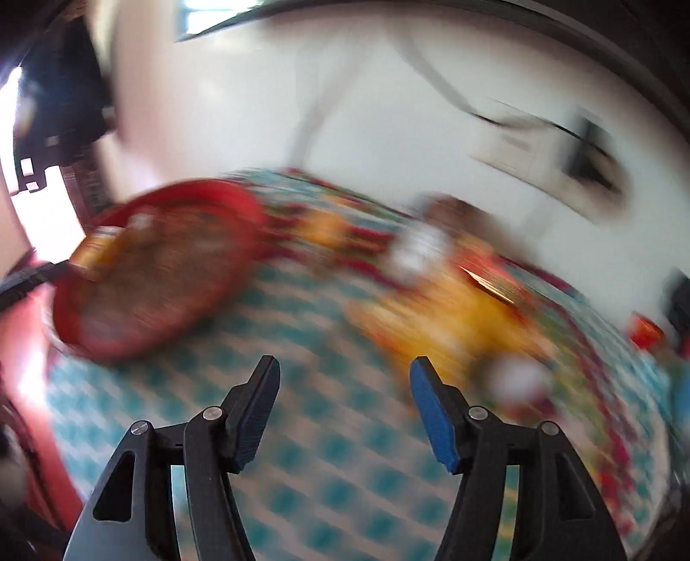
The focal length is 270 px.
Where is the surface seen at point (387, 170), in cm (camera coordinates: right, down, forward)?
(6.3, -17.8, 35.3)

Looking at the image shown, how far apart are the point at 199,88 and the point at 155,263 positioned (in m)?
0.465

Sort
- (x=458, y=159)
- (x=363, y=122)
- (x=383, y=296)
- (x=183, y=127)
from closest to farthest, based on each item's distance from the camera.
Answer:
(x=383, y=296)
(x=458, y=159)
(x=363, y=122)
(x=183, y=127)

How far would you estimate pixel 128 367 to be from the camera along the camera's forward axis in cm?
17.6

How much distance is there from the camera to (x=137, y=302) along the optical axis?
22.5 centimetres

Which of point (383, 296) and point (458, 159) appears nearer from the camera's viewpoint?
point (383, 296)

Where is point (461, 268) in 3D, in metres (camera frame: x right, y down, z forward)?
(0.094, -0.020, 0.198)

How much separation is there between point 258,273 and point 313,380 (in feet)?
0.431

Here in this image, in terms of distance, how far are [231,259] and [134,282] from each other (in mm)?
130

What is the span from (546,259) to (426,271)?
8.39 inches

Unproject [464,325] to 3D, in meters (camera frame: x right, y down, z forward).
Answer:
(0.077, 0.021, 0.158)

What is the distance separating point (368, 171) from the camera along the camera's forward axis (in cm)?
37.0

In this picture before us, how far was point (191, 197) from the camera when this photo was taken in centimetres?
35.8

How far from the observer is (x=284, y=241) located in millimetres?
307

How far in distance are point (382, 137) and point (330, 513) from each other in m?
0.414

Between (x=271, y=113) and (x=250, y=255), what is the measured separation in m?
0.322

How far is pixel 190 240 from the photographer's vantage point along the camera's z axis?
0.981 ft

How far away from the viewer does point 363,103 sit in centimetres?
30.0

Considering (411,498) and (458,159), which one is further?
(458,159)

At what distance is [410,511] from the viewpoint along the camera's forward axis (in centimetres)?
13.0

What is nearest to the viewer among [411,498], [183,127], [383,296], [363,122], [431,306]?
[411,498]

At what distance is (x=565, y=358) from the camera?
21.7 cm

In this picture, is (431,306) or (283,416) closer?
(283,416)
